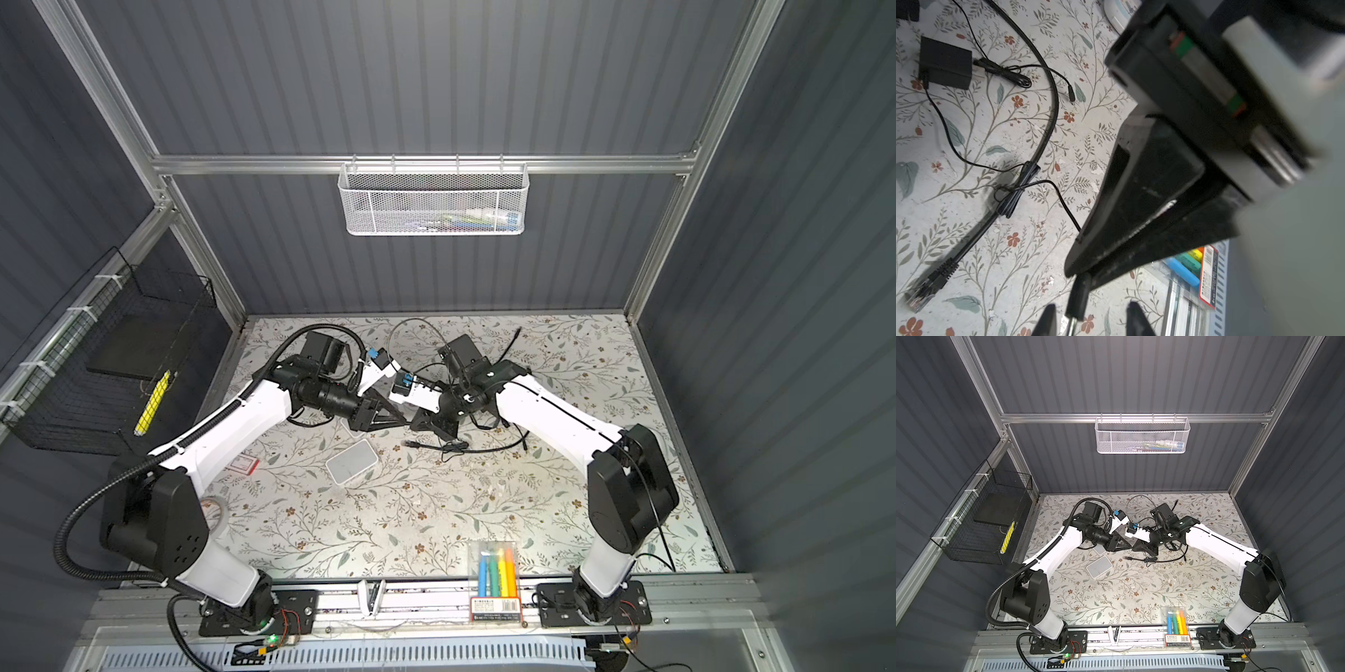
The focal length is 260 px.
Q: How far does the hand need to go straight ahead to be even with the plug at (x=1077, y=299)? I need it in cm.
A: Around 1.1 centimetres.
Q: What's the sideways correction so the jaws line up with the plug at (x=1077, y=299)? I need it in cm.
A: Left: 0.5 centimetres.
